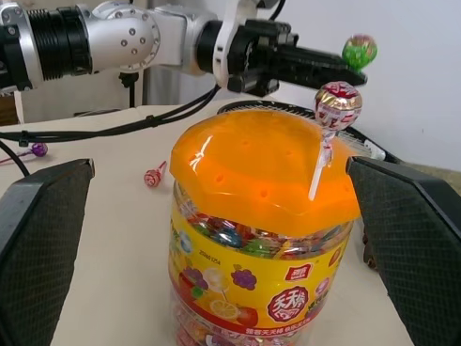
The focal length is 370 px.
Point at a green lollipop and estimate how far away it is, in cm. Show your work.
Location: (359, 51)
Opposite edges: (349, 38), (370, 62)
Apparent span = √((370 - 349)² + (62 - 38)²) = 32 px
Physical span ≈ 2.4 cm
Depth = focal length · physical span / apparent span = 370 · 2.4 / 32 = 27.8 cm
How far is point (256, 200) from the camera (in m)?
0.232
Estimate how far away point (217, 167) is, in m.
0.248
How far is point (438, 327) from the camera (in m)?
0.065
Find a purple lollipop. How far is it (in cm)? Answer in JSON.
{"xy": [42, 151], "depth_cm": 57.7}
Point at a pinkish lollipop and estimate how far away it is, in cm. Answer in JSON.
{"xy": [338, 102], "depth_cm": 19.6}
